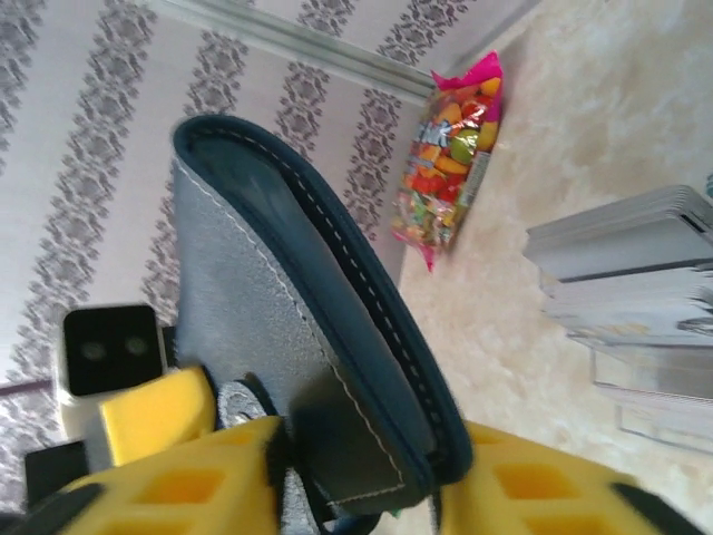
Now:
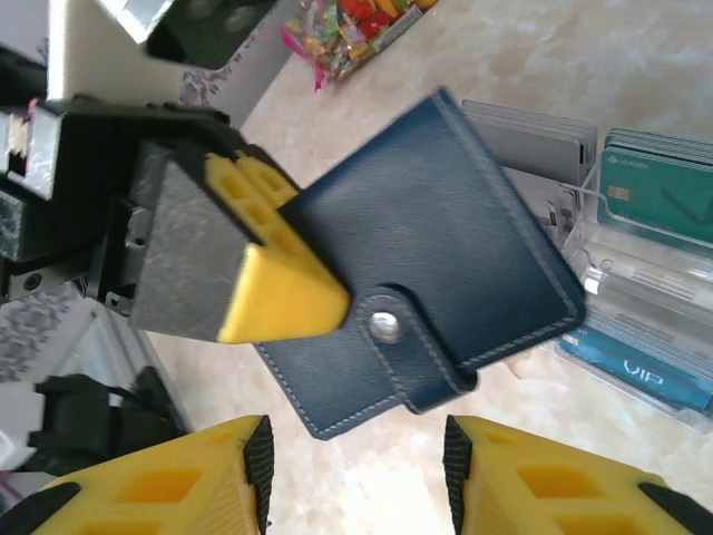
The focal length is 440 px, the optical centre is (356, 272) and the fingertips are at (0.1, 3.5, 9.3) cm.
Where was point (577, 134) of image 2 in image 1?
[671, 205]
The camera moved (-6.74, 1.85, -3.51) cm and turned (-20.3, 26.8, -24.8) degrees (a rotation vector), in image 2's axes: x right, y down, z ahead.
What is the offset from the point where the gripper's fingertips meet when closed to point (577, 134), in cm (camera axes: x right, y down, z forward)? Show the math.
In image 1: (671, 205)
Lens distortion: small
Corrected for the turn = (671, 205) rotated by (20.3, -26.8, 24.8) degrees = (468, 149)
Parallax in x = 468 - 577 = -109 px
Pixels from centre = 468 - 356 = 112 px
Depth = (focal length × move right - pixels from centre × move ahead) / parallax = (440 × (-6.74) - 112 × (-3.51)) / (-109) = (-2965.6 - (-393.12)) / (-109) = -2572.48 / (-109) = 23.6 cm
Right of the camera = (x - centre x) × depth / focal length = (577 - 356) × 23.6 / 440 = 11.9 cm
Down from the camera = (y - centre y) × depth / focal length = (134 - 272) × 23.6 / 440 = -7.4 cm
Offset = (right, down, depth) - fingertips = (11.9, -7.4, 23.6) - (0.1, 3.5, 9.3) = (11.8, -10.9, 14.3) cm
Between the fingers? no
